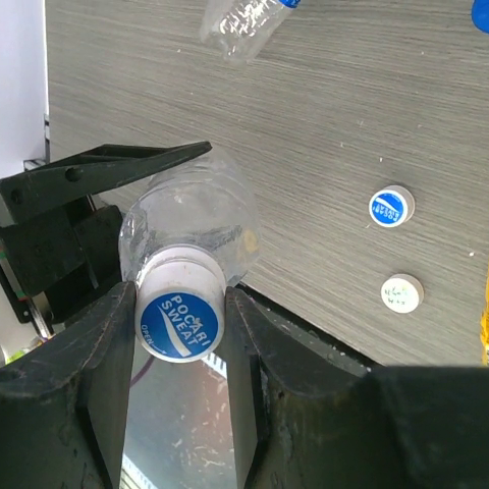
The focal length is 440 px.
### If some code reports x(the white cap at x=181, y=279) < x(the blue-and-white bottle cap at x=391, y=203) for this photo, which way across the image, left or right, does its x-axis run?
right

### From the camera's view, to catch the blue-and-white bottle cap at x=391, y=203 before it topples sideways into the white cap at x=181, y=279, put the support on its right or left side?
left

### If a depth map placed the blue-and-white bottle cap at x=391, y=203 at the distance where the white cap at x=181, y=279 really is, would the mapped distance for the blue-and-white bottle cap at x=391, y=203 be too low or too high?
too low

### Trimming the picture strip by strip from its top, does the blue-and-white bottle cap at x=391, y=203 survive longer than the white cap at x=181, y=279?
no

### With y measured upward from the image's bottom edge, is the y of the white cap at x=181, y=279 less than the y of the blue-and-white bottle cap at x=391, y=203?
yes

